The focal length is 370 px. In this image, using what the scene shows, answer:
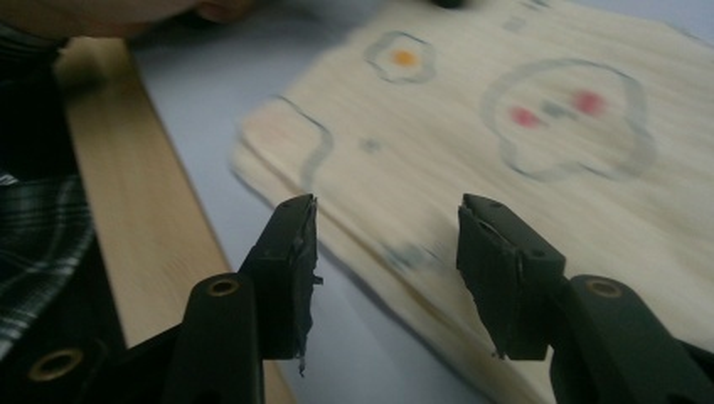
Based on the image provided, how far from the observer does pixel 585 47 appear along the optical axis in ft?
0.523

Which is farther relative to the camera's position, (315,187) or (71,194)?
(71,194)

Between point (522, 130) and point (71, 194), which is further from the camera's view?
point (71, 194)

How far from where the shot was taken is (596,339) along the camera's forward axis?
2.13 inches

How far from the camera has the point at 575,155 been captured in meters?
0.136

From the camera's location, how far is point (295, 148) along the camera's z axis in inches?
6.04

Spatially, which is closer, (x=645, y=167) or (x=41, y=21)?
(x=645, y=167)

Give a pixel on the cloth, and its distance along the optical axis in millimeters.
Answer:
(507, 142), 143 millimeters

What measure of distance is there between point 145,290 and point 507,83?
6.57 inches

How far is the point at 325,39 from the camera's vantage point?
183 millimetres

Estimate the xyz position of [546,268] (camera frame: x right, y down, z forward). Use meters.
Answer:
(0.035, 0.012, 0.067)

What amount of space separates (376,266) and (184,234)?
7.7 cm

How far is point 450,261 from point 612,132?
8.2cm

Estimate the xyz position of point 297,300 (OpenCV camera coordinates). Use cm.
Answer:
(-1.2, 2.0, 7.3)

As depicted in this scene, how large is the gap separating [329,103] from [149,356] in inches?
4.95

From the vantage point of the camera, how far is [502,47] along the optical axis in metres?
0.166

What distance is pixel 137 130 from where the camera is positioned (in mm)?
172

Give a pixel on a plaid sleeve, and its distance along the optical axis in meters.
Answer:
(37,228), 0.246 meters

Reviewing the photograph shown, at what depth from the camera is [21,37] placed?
157 mm
